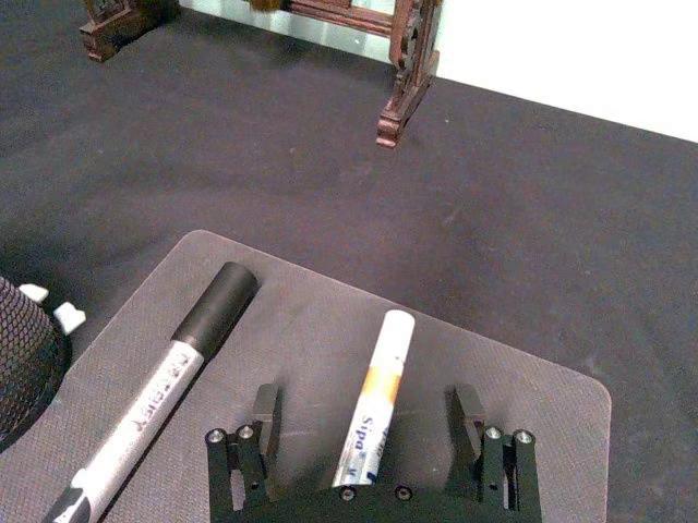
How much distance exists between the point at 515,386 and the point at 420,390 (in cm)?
4.3

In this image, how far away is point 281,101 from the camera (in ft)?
1.038

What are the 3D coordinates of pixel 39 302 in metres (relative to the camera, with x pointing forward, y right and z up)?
(0.214, -0.154, -0.020)

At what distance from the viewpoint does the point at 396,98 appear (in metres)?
0.277

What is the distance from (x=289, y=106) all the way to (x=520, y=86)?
0.173m

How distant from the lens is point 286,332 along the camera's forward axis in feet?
0.675

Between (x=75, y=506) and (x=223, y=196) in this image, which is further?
(x=223, y=196)

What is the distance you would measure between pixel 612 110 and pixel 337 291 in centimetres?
24.3

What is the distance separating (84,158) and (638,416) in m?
0.339

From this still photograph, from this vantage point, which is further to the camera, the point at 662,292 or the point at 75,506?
the point at 662,292

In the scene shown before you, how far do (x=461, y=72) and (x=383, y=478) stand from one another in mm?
293

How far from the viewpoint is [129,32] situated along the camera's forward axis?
35.5 cm

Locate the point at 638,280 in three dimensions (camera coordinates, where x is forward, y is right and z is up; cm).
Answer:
(22.7, 15.6, -1.0)

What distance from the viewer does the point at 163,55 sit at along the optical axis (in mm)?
350

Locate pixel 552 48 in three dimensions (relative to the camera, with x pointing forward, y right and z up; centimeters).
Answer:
(29.1, 14.1, 14.6)

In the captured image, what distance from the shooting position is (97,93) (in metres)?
0.317

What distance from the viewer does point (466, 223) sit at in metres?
0.250

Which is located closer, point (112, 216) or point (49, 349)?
point (49, 349)

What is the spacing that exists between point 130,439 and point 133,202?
0.145 metres

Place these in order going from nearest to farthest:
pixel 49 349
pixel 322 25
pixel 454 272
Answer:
pixel 49 349
pixel 454 272
pixel 322 25

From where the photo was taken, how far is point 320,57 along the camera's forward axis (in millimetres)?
353

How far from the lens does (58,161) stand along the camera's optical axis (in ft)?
0.899

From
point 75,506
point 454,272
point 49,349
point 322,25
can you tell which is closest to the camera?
point 75,506
